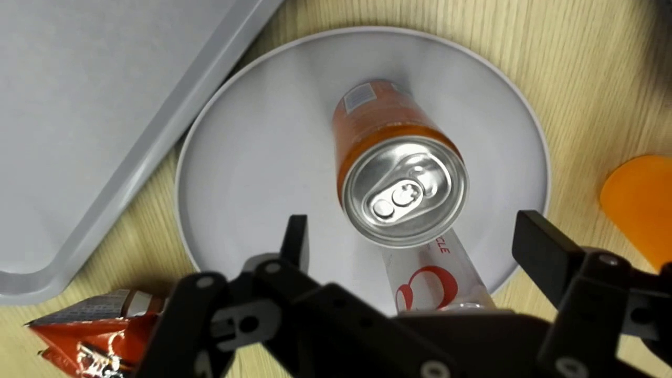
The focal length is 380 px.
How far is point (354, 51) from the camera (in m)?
0.227
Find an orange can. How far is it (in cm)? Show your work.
Position in the image: (394, 155)
Edge pixels: (342, 209), (436, 126)
Span in pixels = sqrt((436 - 342)^2 + (209 - 126)^2) = 125 px
Real span: about 5.2 cm
Depth = focal length * real span / span in pixels = 380 * 5.2 / 125 = 15.8 cm
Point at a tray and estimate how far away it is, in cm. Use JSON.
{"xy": [94, 115], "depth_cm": 24.5}
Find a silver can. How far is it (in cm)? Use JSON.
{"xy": [430, 275], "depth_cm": 22.7}
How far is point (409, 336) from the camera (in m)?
0.077
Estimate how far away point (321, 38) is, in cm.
21.7
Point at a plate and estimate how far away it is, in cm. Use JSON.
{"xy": [252, 173], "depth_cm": 26.9}
